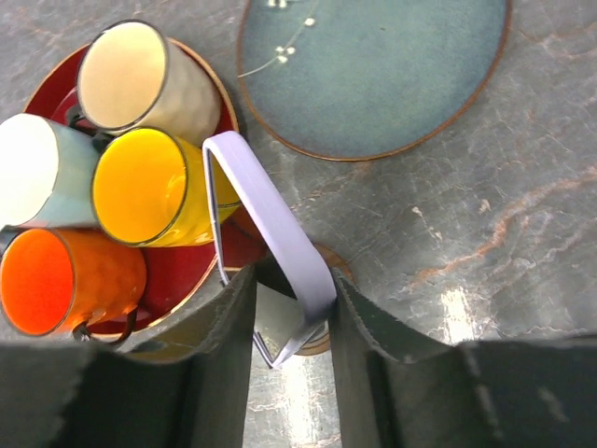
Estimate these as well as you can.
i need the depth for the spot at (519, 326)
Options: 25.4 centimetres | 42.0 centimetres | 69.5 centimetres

25.4 centimetres

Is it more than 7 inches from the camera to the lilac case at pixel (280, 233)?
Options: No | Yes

No

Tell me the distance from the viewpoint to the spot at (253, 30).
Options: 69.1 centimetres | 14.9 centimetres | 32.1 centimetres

32.1 centimetres

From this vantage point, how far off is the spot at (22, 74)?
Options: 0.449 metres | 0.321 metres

0.449 metres

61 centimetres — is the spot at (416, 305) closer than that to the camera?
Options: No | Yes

Yes

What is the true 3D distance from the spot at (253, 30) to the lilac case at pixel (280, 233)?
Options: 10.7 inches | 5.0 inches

10.7 inches

